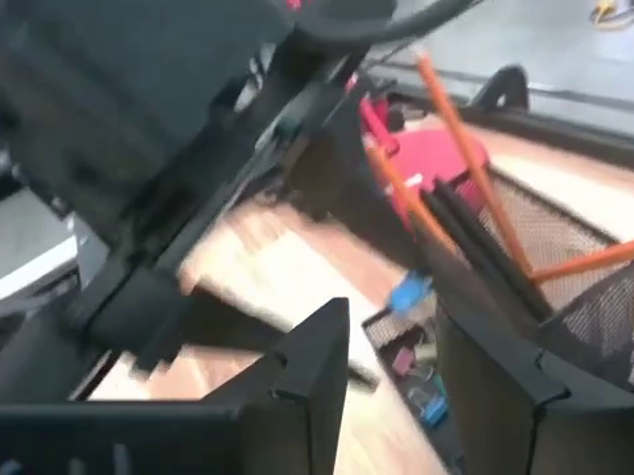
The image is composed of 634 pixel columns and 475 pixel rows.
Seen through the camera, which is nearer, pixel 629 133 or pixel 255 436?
pixel 255 436

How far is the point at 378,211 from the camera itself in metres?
0.158

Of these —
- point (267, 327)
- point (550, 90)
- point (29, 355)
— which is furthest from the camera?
point (550, 90)

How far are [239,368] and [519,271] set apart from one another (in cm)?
21.4

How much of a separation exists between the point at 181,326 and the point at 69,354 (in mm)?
27

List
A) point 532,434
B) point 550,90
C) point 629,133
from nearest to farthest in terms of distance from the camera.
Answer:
point 532,434, point 629,133, point 550,90

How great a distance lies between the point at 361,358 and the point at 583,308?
0.164 meters

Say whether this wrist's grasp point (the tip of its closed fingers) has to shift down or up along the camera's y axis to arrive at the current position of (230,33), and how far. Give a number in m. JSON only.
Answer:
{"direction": "up", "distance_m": 0.059}

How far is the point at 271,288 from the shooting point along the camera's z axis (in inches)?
15.00

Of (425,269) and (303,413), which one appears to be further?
(425,269)

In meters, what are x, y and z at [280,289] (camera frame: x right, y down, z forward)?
(-0.030, 0.045, 0.375)

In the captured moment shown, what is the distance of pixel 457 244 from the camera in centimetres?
22.0

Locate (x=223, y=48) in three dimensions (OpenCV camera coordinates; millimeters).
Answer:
(-18, -37, 86)

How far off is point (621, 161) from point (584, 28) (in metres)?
2.671

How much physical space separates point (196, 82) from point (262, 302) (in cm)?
30.1

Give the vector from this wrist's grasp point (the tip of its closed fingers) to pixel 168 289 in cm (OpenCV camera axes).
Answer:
(-6.0, -0.5, 1.5)

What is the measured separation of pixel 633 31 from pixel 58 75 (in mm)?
2878

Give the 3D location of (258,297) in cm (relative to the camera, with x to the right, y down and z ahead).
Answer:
(-5.0, 5.2, 37.9)

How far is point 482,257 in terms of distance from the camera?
0.709 ft

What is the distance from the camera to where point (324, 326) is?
8.6 centimetres

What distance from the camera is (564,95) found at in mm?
1933

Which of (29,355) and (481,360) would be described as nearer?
(481,360)

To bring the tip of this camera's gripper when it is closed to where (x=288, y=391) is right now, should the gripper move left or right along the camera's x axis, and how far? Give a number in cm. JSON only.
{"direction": "left", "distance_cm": 2.3}

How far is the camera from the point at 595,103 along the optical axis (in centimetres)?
180.3

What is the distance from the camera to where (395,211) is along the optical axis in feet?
0.526

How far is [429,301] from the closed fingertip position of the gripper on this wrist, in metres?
0.173

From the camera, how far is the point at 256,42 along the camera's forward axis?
3.47 inches
